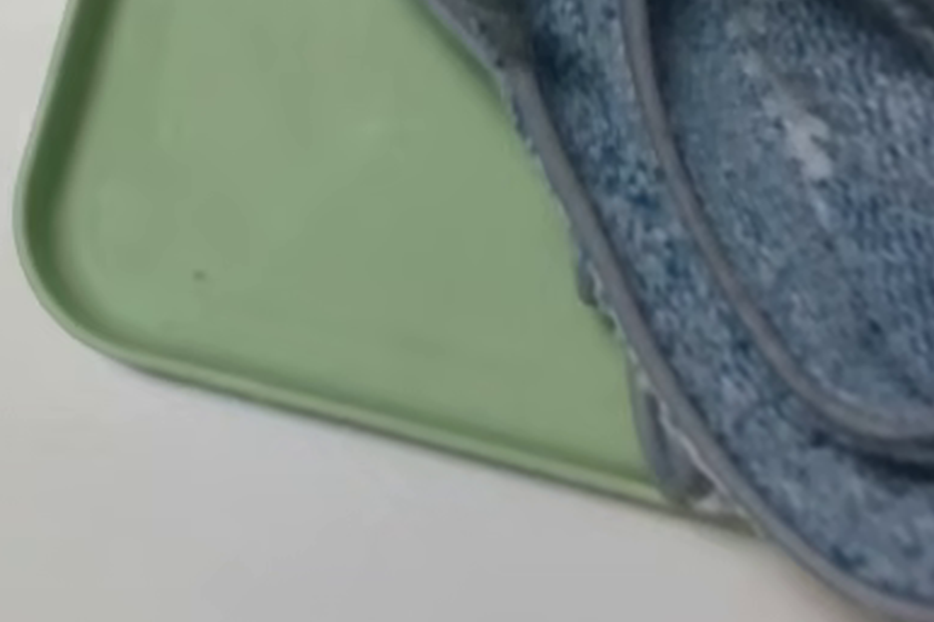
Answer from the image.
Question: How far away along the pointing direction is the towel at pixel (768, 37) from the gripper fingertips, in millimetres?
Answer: 145 millimetres

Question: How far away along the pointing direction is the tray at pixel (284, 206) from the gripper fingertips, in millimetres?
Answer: 201 millimetres

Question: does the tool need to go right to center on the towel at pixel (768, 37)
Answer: yes

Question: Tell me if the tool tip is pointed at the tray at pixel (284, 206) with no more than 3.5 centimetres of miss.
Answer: no

